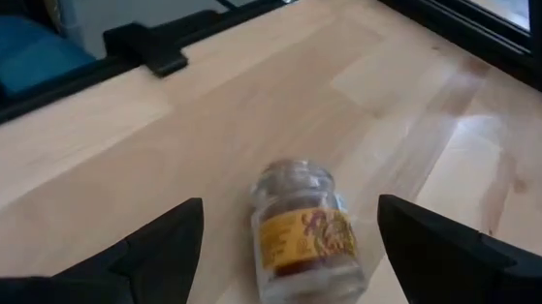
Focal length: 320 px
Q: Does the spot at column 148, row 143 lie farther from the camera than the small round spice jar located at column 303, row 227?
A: yes
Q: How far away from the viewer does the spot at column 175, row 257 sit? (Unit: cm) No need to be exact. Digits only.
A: 8
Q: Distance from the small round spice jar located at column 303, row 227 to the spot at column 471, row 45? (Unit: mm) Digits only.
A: 325
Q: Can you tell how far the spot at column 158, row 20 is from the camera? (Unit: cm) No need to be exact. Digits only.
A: 168
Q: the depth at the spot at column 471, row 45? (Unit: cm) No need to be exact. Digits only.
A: 33
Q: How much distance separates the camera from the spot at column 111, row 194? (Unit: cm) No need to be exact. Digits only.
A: 14
